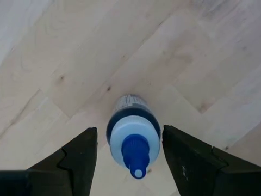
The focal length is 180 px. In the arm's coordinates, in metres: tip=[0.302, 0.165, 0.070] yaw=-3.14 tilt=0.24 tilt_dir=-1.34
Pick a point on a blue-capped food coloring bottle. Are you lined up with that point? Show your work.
Blue-capped food coloring bottle: at (133, 139)
Spot straight below the gripper: (128, 130)
Offset right in the picture: about 0.002 m
Offset up in the picture: about 0.002 m
Picture right, in the arm's axes = (cos(yaw), sin(yaw)) = (cos(-3.14), sin(-3.14)) = (-1.000, -0.002)
Picture up, in the arm's axes = (-sin(yaw), cos(yaw)) = (0.002, -1.000)
Move = offset right * picture right + offset up * picture up = 0.002 * (-1.000, -0.002) + 0.002 * (0.002, -1.000) = (-0.002, -0.002) m
Goal = tip + move = (0.302, 0.165) + (-0.002, -0.002) = (0.300, 0.163) m
Distance to move = sqrt((-0.002)^2 + (-0.002)^2) = 0.003 m
Lined up (within 0.02 m)? 0.003 < 0.02, so yes
